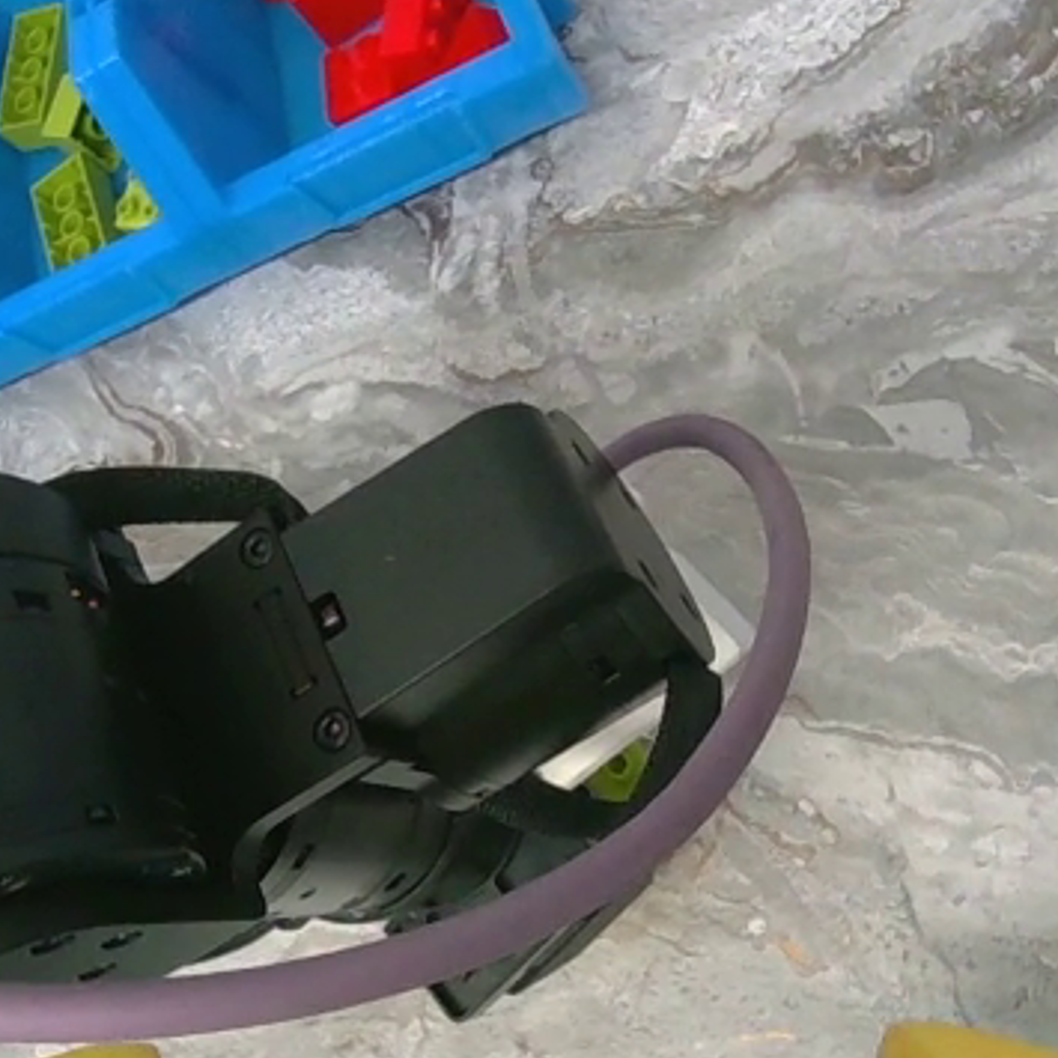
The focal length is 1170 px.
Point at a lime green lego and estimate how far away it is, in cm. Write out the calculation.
Pixel: (37, 49)
Opposite edges: (23, 147), (40, 11)
Apparent span = √((40 − 23)² + (147 − 11)²) = 137 px
Physical span ≈ 6.9 cm
Distance from the camera = focal length × physical span / apparent span = 1170 × 6.9 / 137 = 58.9 cm
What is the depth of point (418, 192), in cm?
45.8
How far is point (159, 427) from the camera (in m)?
0.521
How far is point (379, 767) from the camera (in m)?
0.193
